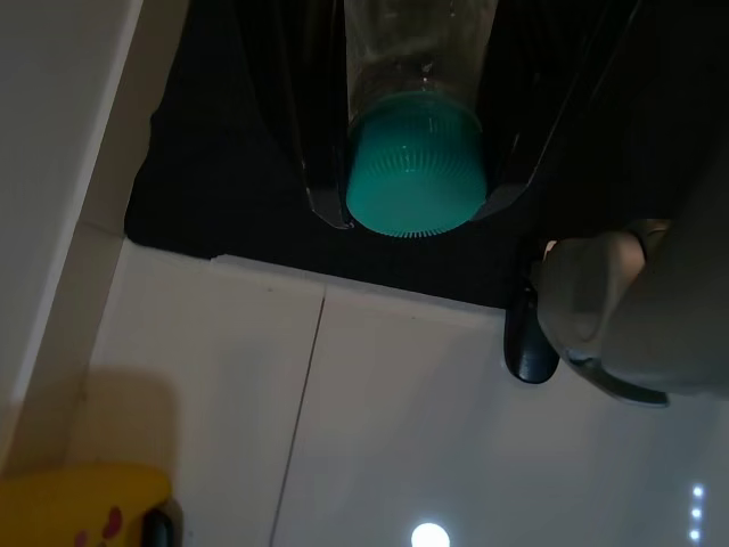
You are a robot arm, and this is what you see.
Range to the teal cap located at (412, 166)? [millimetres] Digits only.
78
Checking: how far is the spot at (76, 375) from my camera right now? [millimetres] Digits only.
569
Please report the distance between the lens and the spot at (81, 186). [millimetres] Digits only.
534
